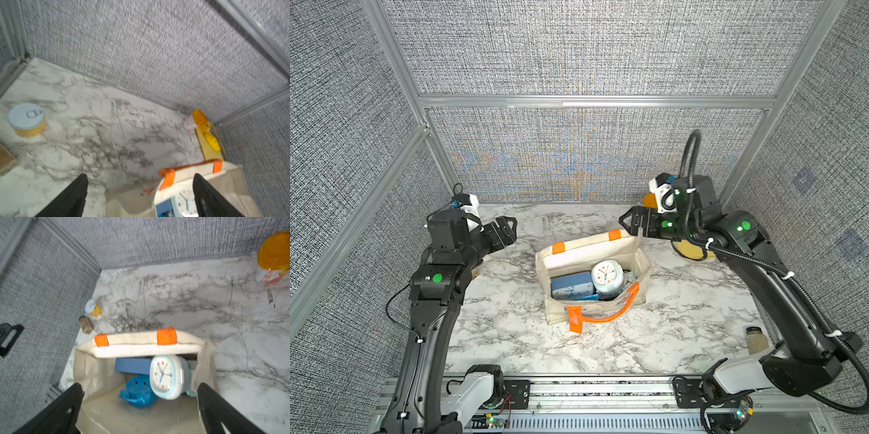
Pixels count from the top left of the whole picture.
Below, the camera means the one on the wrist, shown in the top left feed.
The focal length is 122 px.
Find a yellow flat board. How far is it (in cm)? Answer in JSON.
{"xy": [203, 142], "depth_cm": 73.3}
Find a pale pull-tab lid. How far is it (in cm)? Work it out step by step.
Position in the image: (25, 120)
Opposite edges: (22, 104), (28, 129)
Size in pixels = sqrt((28 - 22)^2 + (129 - 104)^2) = 26 px
True size: about 7.0 cm
Distance = focal length * true size / size in pixels = 122 * 7.0 / 26 = 32.8 cm
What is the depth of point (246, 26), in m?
0.41
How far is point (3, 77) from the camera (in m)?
0.43
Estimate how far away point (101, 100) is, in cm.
53.7
